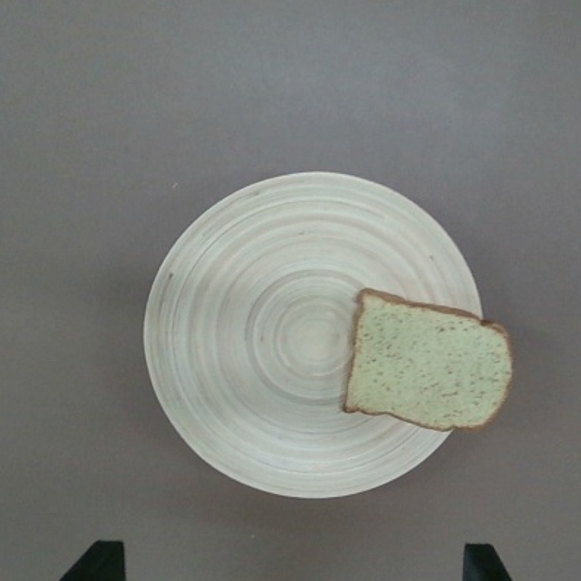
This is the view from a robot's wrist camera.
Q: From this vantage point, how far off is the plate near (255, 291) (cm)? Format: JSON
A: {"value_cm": 51.5}
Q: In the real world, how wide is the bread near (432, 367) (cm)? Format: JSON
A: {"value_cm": 13.7}
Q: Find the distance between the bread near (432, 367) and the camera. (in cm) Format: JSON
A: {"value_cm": 50.4}
